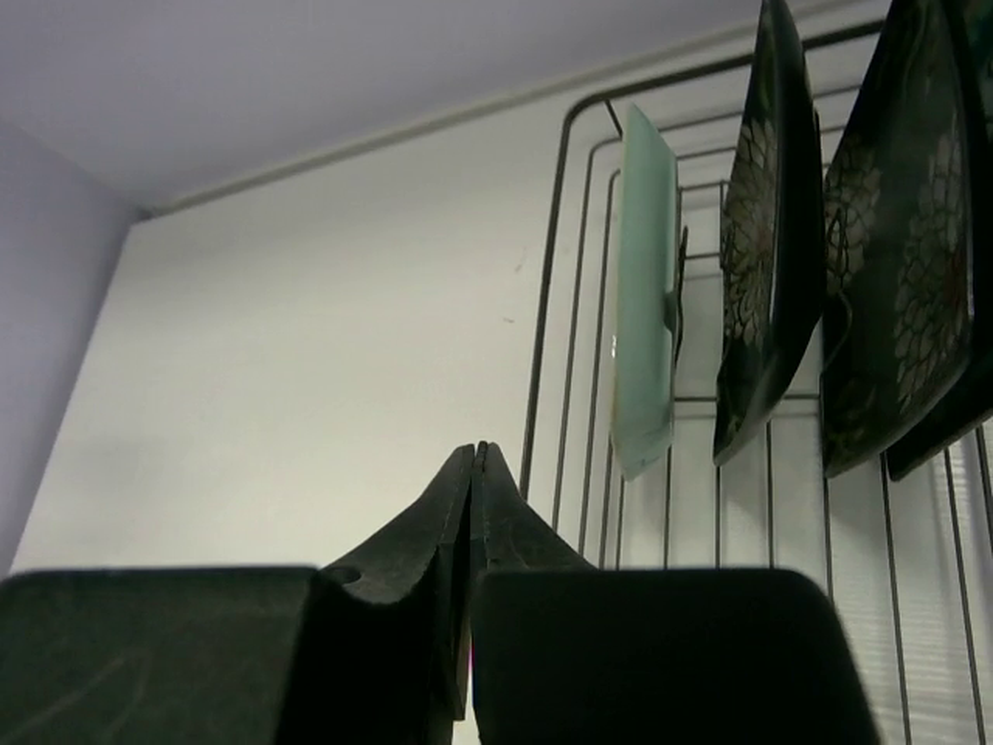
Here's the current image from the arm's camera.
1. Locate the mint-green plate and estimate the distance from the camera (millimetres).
column 644, row 295, 295 millimeters
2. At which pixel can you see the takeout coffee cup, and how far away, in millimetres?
I don't see any takeout coffee cup in this image.
